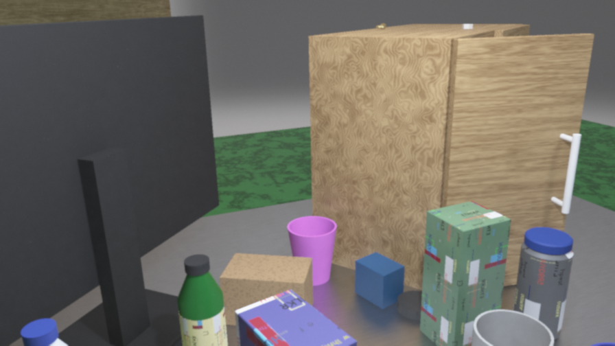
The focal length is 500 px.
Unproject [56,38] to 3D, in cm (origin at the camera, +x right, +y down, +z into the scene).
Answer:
(-28.5, -15.3, 57.4)

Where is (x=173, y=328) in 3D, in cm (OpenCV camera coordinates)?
(-19.5, 22.6, 73.5)

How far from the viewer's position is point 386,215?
2.739 feet

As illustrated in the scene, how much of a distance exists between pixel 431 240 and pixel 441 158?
0.14 m

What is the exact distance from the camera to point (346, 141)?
0.84 metres

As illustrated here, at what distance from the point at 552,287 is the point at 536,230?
0.08 m

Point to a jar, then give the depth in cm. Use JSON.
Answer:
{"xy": [544, 276], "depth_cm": 66.7}

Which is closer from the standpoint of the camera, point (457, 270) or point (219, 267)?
point (457, 270)

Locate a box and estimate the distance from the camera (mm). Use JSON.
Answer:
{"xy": [263, 280], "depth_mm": 721}

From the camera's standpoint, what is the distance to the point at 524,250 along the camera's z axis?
68.5 cm

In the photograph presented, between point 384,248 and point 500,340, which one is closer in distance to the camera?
point 500,340

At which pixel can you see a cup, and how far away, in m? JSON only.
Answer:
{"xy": [314, 244], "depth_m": 0.820}

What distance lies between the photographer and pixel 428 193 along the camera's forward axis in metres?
0.78

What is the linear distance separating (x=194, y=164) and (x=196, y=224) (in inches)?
11.45

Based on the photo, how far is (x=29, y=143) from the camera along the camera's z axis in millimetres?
556

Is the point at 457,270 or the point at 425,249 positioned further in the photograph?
the point at 425,249

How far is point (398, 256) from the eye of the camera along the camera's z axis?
844 mm

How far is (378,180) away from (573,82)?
323 millimetres

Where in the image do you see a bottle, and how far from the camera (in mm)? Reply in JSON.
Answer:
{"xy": [201, 305], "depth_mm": 599}

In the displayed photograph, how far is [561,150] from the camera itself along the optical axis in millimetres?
778

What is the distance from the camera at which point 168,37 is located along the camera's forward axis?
0.75 meters
